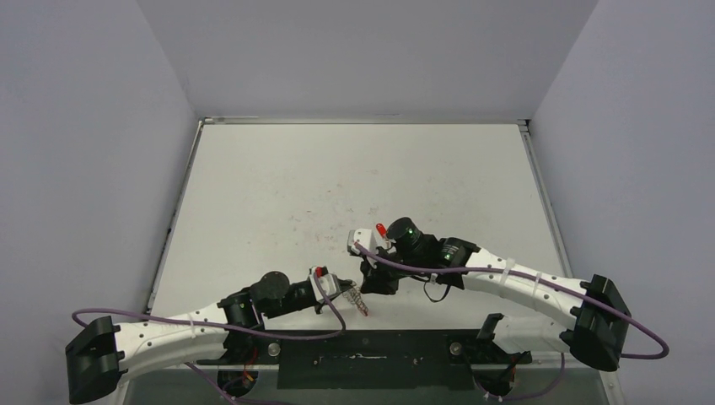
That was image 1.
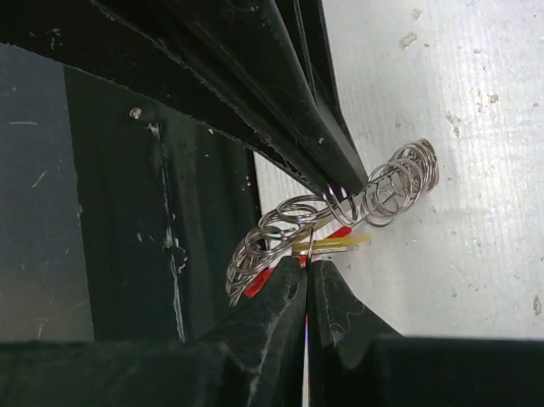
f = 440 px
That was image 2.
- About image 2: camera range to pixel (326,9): 283mm
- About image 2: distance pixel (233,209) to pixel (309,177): 162mm
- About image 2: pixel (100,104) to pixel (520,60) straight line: 281mm
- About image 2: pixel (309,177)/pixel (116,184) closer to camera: pixel (309,177)
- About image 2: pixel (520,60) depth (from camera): 244mm
